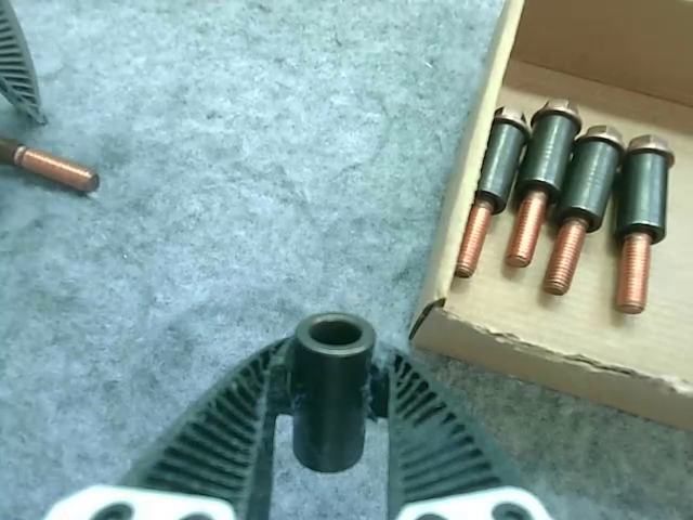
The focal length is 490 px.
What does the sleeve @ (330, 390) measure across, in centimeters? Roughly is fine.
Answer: ~2 centimeters.
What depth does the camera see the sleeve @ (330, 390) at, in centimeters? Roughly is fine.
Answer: ~11 centimeters.
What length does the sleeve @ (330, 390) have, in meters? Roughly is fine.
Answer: ~0.04 meters.
